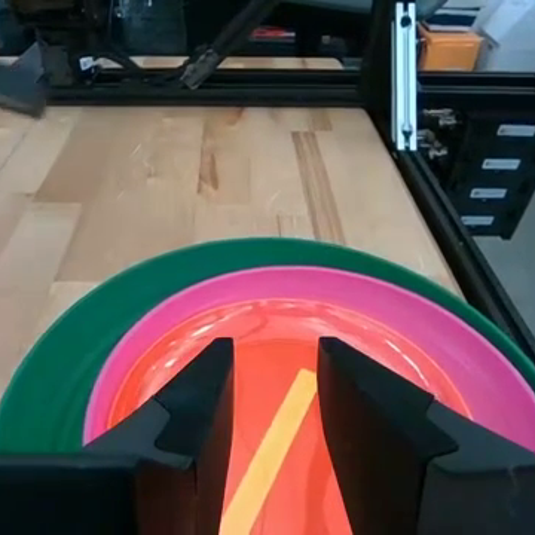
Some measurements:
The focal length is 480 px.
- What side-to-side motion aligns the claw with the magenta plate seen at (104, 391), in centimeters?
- left by 6.6cm
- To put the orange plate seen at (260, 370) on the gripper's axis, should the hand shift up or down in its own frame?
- down
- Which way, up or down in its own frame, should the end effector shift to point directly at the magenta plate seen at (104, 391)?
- down
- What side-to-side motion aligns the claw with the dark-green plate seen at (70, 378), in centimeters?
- left by 8.8cm
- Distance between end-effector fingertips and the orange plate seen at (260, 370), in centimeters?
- roughly 14.4cm
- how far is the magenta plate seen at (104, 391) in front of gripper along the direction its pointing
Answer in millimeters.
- roughly 89mm
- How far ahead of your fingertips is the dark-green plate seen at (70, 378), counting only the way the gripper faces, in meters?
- roughly 0.108m
